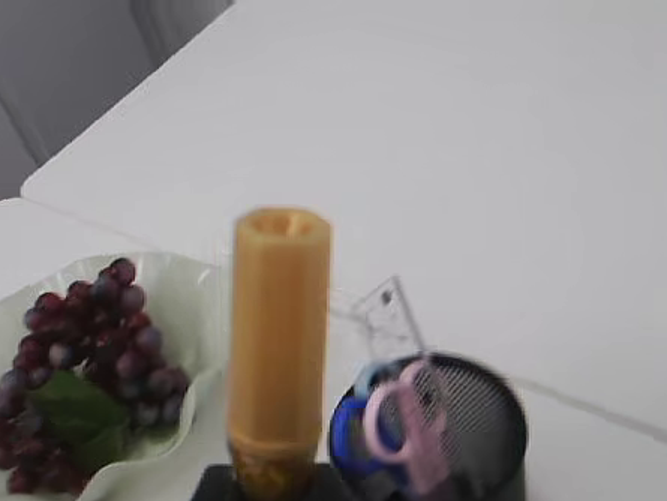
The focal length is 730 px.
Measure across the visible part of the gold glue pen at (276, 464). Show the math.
True size ~ 1.1 cm
Edges: (235, 463), (313, 466)
Apparent size = sqrt((313 - 235)**2 + (466 - 463)**2) = 78 px
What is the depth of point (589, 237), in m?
0.502
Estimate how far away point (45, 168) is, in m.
0.793
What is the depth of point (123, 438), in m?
0.468
